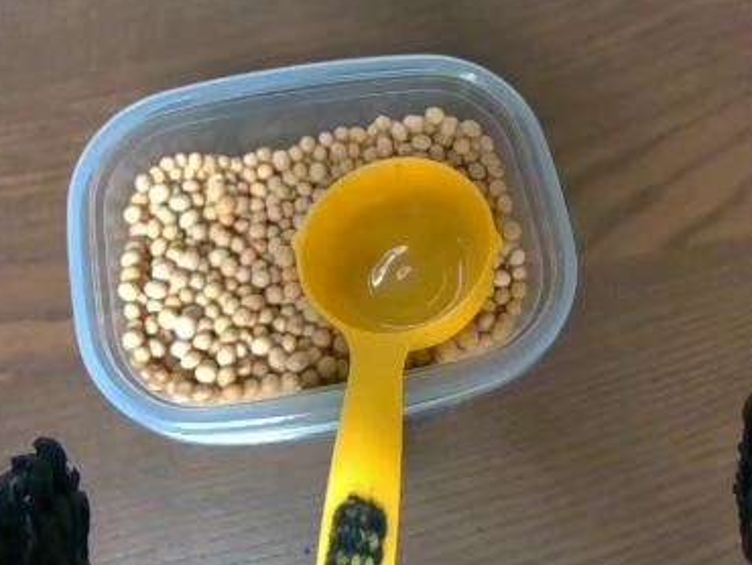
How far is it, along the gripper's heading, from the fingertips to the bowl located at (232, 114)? Approximately 15.9 centimeters.
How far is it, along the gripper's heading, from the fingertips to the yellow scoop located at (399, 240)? Approximately 14.5 centimeters.
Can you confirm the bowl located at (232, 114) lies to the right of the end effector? No.
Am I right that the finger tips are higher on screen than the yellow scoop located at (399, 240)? No.
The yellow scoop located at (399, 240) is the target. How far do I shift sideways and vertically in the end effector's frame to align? Right 0.4 centimeters, down 2.2 centimeters.
